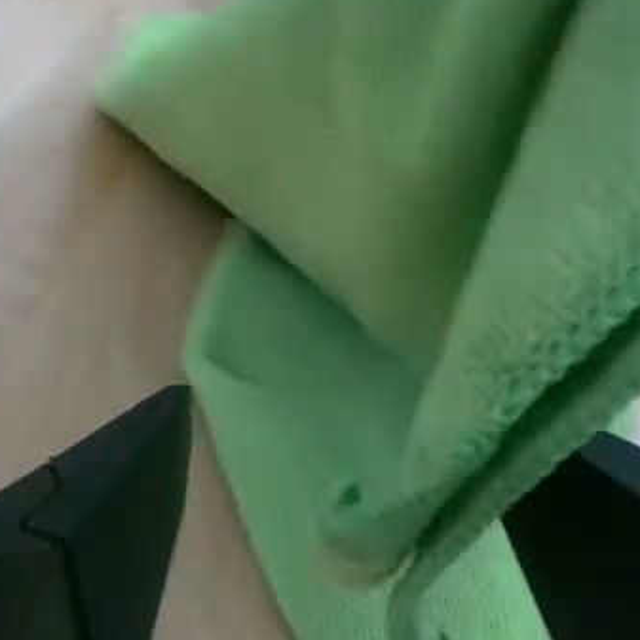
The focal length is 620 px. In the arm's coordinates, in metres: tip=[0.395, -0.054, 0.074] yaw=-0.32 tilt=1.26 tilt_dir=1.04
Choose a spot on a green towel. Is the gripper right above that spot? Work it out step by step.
Green towel: pixel (545, 215)
Where the gripper would land: (151, 586)
Error right in the image ≈ -0.007 m, ignoring height (the point only appears right of the landing spot because of the viewpoint)
Error up in the image ≈ -0.009 m, ignoring height (the point only appears above the landing spot because of the viewpoint)
Image right, in the arm's axes = (cos(yaw), sin(yaw)) = (cos(-0.32), sin(-0.32)) = (0.949, -0.315)
Image up, in the arm's axes = (-sin(yaw), cos(yaw)) = (0.315, 0.949)
Move = error right × image right + error up × image up = -0.007 × (0.949, -0.315) + (-0.009) × (0.315, 0.949) = (-0.009, -0.006) m
Target = tip + move = (0.395, -0.054) + (-0.009, -0.006) = (0.386, -0.060) m
Distance to move = √((-0.009)² + (-0.006)²) = 0.011 m
Lined up (within 0.02 m)? 0.011 < 0.02, so yes
